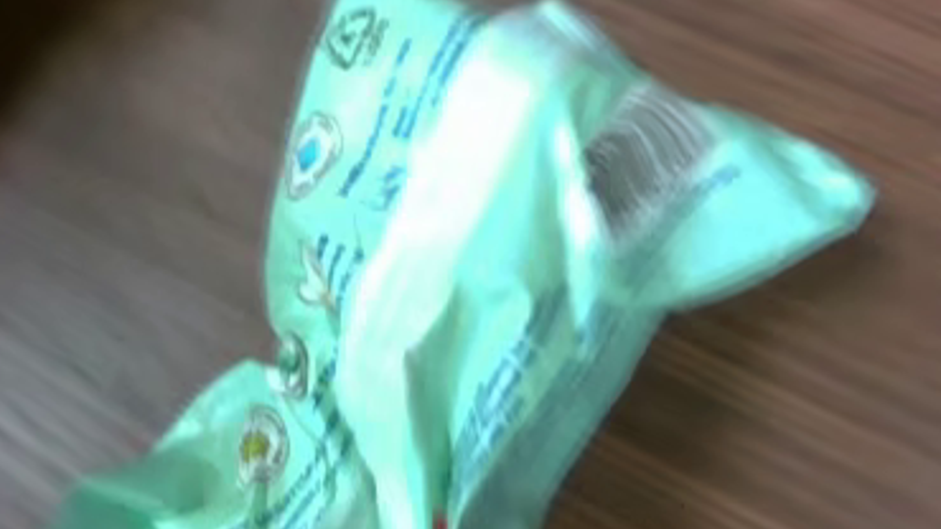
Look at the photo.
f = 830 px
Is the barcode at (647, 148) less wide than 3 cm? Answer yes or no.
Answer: Yes
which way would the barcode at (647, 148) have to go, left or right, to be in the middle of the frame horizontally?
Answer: Left
